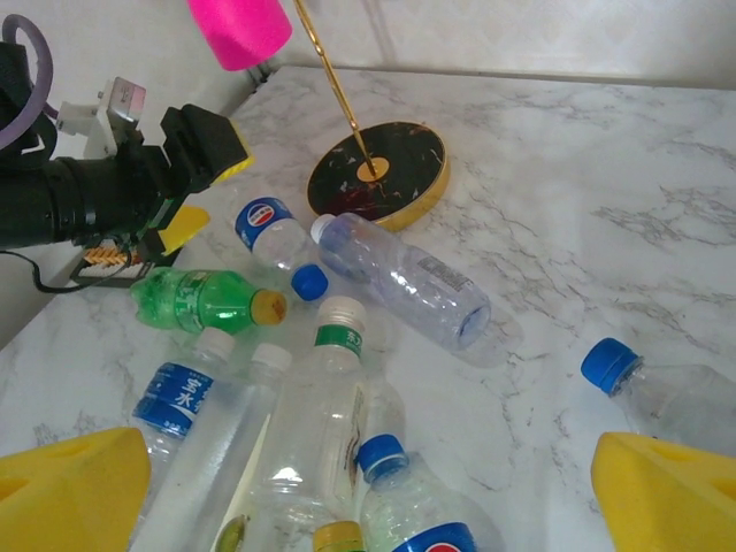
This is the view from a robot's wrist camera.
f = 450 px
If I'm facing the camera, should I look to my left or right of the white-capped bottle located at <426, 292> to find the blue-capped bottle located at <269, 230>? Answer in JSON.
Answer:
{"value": "right"}
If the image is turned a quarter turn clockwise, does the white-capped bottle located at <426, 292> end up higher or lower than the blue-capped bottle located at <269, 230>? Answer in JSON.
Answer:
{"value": "lower"}
